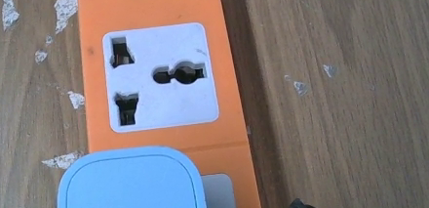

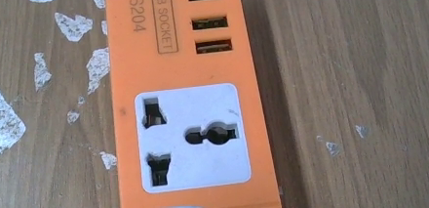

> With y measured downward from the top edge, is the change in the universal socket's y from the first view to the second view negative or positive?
positive
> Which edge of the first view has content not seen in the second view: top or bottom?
bottom
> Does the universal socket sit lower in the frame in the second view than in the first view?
yes
